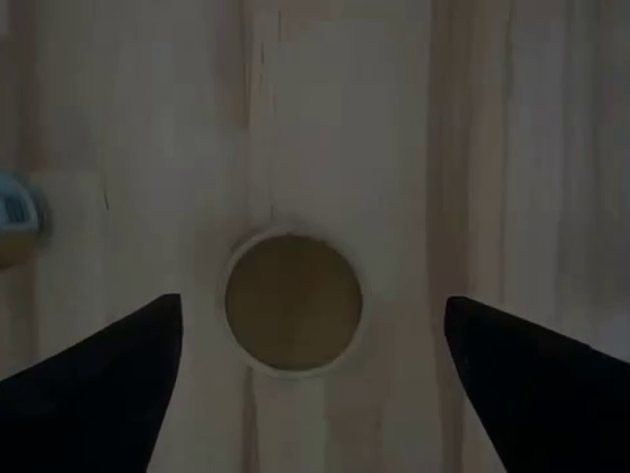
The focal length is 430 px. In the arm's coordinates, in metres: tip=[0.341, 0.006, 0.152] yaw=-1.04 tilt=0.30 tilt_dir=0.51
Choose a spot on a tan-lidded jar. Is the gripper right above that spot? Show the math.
Tan-lidded jar: at (294, 301)
Where the gripper would land: (309, 280)
Gap right in the image ≈ -0.006 m
Gap up in the image ≈ -0.008 m
Image right, in the arm's axes = (cos(yaw), sin(yaw)) = (cos(-1.04), sin(-1.04)) = (0.506, -0.862)
Image up, in the arm's axes = (-sin(yaw), cos(yaw)) = (0.862, 0.506)
Move = gap right × image right + gap up × image up = -0.006 × (0.506, -0.862) + (-0.008) × (0.862, 0.506) = (-0.010, 0.001) m
Goal = tip + move = (0.341, 0.006) + (-0.010, 0.001) = (0.331, 0.007) m
Length of the move = √((-0.010)² + 0.001²) = 0.010 m
Lined up (within 0.02 m)? 0.010 < 0.02, so yes
